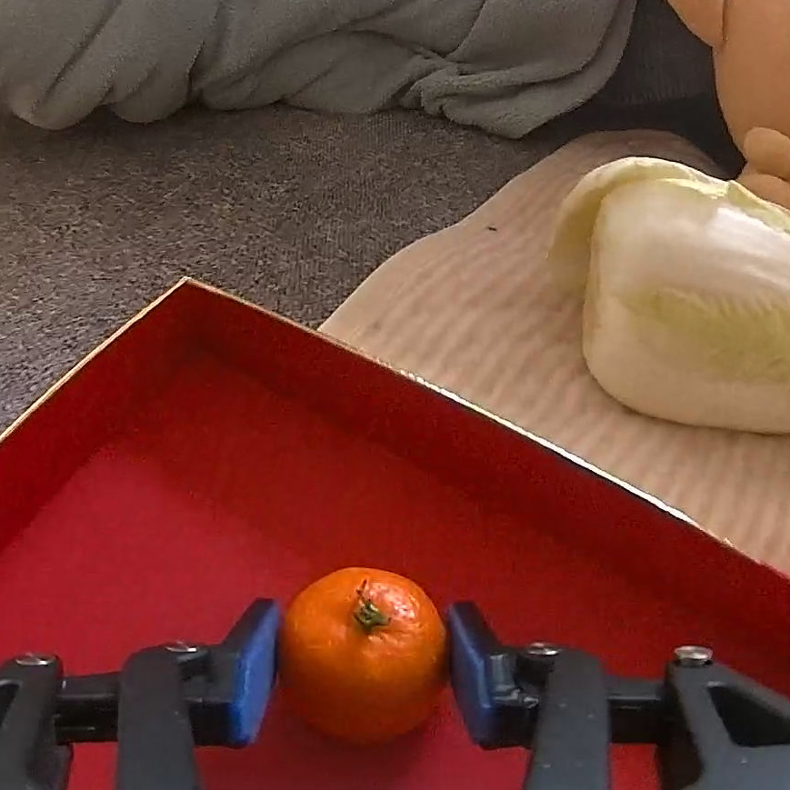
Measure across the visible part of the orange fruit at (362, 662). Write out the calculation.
Actual span ≈ 3.6 cm
Edge pixels: (362, 567), (362, 743)
Span in the image = 743 - 567 = 176 px
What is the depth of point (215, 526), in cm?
19.9
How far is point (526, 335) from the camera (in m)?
0.241
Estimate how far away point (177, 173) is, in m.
0.342
